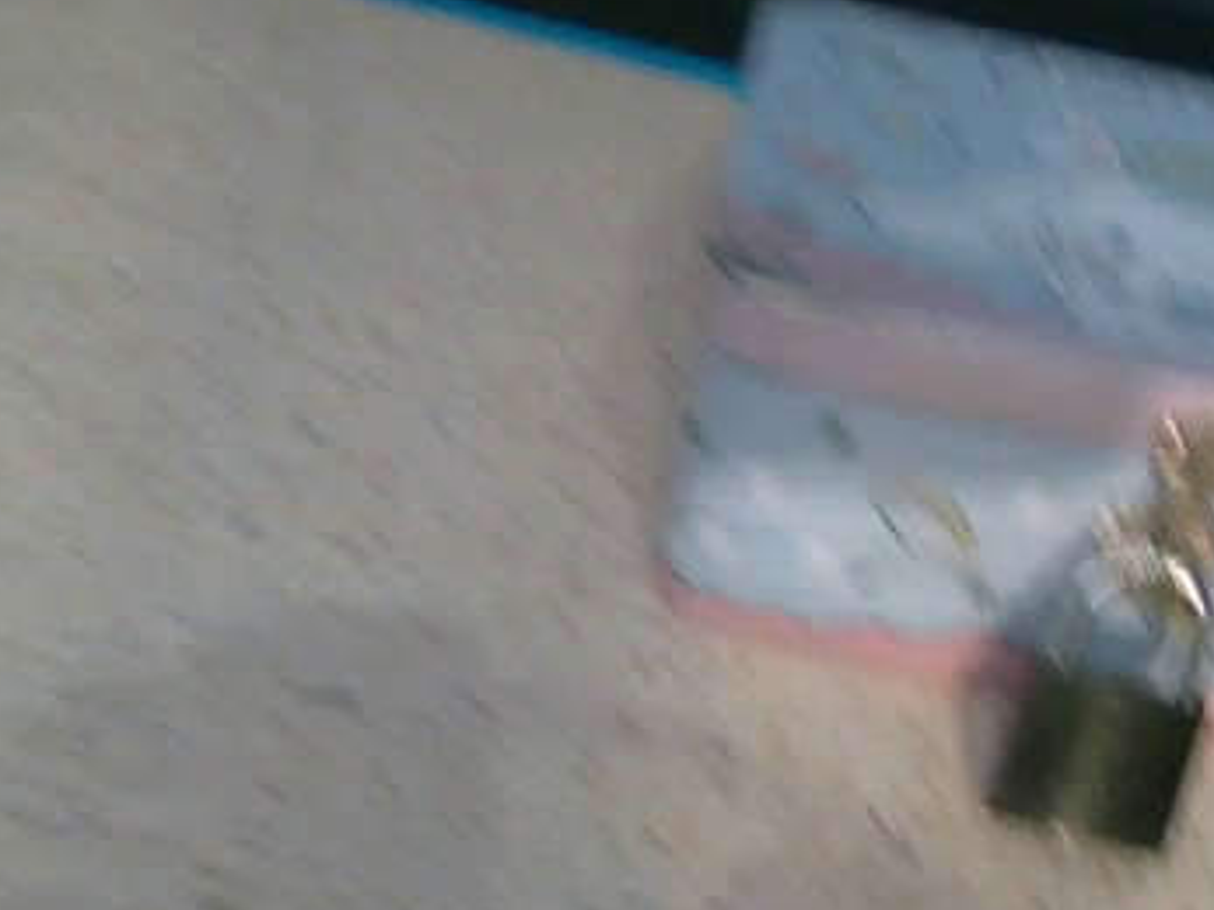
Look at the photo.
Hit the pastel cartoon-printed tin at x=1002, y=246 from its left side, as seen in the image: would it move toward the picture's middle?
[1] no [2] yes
1
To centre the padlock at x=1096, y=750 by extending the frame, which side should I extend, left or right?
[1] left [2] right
2
